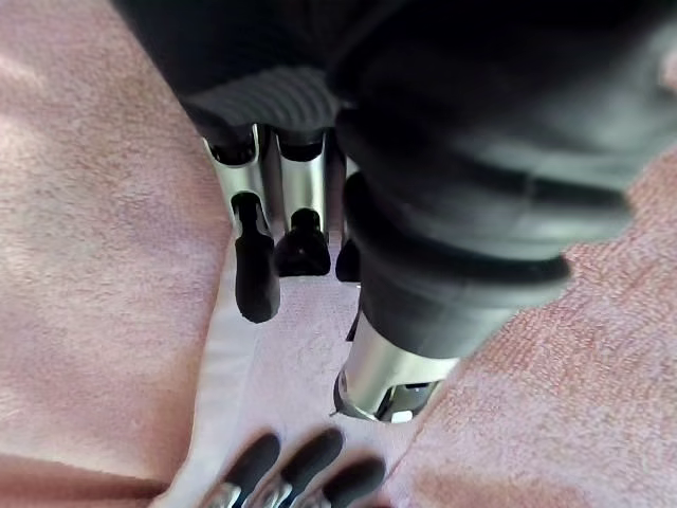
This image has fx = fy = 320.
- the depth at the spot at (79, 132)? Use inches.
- Somewhere near 4.9 inches.
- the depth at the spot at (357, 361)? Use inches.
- Somewhere near 3.8 inches.
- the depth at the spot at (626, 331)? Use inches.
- Somewhere near 5.4 inches.
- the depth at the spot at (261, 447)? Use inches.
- Somewhere near 7.0 inches.
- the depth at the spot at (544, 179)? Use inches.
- Somewhere near 2.1 inches.
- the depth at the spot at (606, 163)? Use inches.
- Somewhere near 2.1 inches.
